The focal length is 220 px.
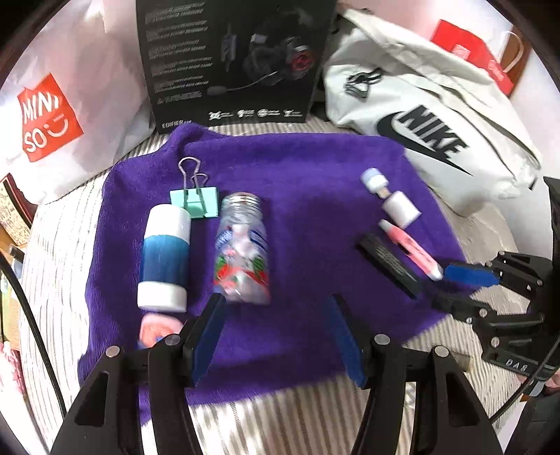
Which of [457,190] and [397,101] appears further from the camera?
[457,190]

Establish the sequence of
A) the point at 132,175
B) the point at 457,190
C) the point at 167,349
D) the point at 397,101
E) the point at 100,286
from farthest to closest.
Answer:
1. the point at 457,190
2. the point at 397,101
3. the point at 132,175
4. the point at 100,286
5. the point at 167,349

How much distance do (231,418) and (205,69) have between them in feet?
1.065

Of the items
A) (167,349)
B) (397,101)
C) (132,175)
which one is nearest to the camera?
(167,349)

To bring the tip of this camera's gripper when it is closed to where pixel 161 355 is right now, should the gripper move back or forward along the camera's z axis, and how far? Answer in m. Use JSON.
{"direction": "back", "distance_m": 0.069}

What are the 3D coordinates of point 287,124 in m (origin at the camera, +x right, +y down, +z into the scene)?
(0.015, -0.167, 0.270)

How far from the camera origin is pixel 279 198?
19.8 centimetres

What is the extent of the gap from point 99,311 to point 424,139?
37.0 centimetres

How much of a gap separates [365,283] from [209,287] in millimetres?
128

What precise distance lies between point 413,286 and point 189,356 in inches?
7.38

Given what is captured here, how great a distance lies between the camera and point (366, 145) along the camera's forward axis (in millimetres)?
223

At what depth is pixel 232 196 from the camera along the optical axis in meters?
0.162

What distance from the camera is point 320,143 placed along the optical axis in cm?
20.9

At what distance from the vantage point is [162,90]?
17.2cm

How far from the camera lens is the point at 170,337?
0.236 feet

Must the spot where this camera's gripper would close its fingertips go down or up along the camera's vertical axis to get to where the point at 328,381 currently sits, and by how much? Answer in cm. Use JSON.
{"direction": "down", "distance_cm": 7.1}

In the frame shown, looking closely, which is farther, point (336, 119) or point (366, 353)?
point (336, 119)

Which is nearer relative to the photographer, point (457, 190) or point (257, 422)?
point (257, 422)

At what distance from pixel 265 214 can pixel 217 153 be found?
7.6 cm

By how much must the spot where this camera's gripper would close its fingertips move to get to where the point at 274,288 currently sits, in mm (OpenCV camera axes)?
(-1, 0, 30)

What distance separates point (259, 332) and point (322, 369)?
54mm

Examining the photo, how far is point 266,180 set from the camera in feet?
0.674

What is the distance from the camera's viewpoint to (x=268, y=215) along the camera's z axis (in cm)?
18.8

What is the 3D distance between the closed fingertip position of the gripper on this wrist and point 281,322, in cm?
3.0

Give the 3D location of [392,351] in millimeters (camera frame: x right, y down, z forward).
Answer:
(43, 40, 64)

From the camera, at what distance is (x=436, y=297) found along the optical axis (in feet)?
0.520

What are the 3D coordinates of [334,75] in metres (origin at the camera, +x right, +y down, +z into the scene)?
(0.077, -0.224, 0.216)
